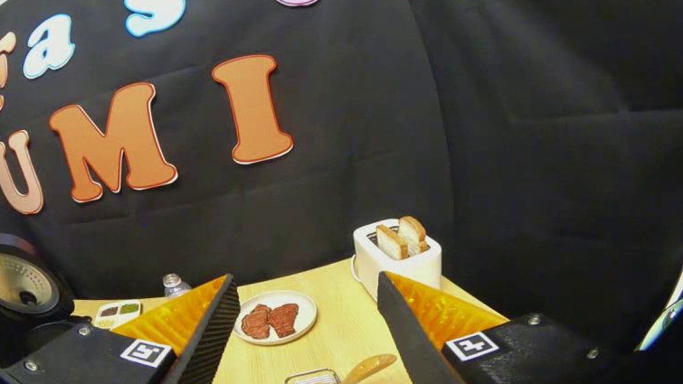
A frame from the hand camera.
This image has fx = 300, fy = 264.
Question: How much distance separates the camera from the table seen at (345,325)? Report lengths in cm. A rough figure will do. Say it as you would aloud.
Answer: Fifty-two centimetres

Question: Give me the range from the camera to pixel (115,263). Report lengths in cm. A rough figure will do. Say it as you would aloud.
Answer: Sixty-five centimetres

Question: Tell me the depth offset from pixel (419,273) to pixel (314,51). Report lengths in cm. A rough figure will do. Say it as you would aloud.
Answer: Twenty centimetres

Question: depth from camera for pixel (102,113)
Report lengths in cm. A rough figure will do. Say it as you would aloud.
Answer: Fifty-three centimetres

